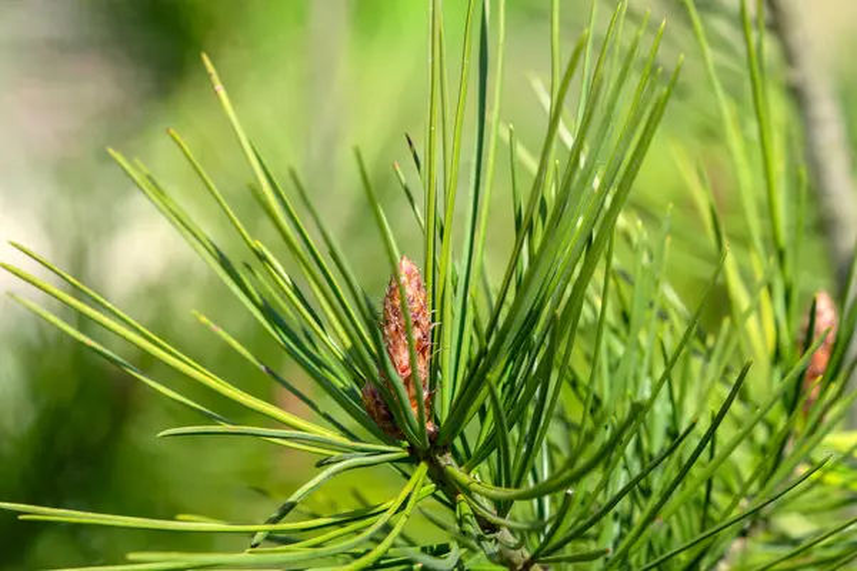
**Question:** What's the camera's distance to the immature pine cone at (402, 347)?
1: 239 millimeters
2: 164 millimeters
**Answer:** 1

**Question:** Need depth of the spot at pixel (437, 384) from the camera.
1: 247 millimeters
2: 146 millimeters
**Answer:** 1

**Question:** Now find how far the spot at pixel (434, 434) is from the immature pine cone at (402, 347). I need it in mm. Roughly is fine.
**Answer:** 16 millimeters

**Question:** Depth estimate for the spot at pixel (789, 277), please.
1: 147 millimeters
2: 295 millimeters
**Answer:** 2

**Question:** Depth to the spot at pixel (434, 434), please.
1: 239 millimeters
2: 406 millimeters
**Answer:** 1

**Question:** I want to know how far the spot at pixel (327, 356) is from the camera.
1: 439 millimeters
2: 253 millimeters
**Answer:** 2

**Question:** How distant is the spot at pixel (789, 277) from the spot at pixel (437, 384)?
1: 93 millimeters
2: 183 millimeters
**Answer:** 1

